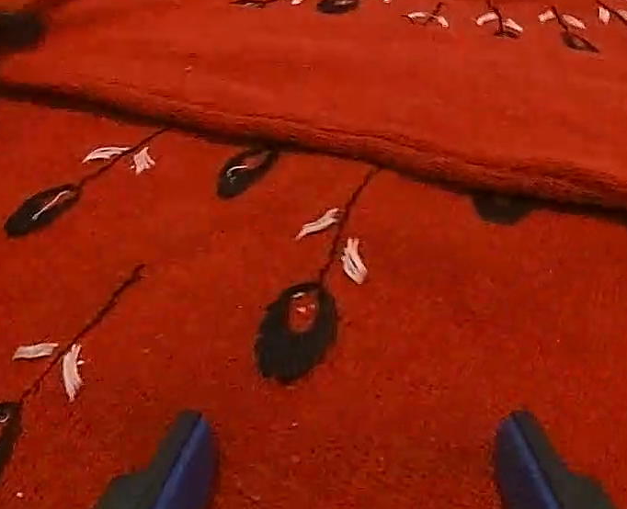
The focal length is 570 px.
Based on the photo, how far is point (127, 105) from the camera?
0.206 meters

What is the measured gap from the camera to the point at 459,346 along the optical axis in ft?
0.425

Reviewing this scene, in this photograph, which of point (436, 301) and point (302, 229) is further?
point (302, 229)

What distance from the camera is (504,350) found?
0.128 meters

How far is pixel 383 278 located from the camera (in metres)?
0.146

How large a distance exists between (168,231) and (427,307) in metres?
0.077

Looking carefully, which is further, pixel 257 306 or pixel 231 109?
pixel 231 109

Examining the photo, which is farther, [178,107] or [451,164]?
[178,107]

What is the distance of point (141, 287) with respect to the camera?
5.80 inches

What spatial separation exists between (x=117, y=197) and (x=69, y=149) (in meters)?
0.040

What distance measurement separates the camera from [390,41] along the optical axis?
0.247 metres

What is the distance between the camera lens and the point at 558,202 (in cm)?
16.3

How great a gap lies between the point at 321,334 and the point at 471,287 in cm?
4.1

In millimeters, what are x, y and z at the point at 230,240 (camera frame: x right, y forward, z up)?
(-23, 159, 4)

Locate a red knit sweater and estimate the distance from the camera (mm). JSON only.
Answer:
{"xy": [366, 304], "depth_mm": 140}

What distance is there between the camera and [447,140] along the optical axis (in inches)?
7.09

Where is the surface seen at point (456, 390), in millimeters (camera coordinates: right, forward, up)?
(32, 121, -30)

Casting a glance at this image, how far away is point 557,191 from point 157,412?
0.129 meters
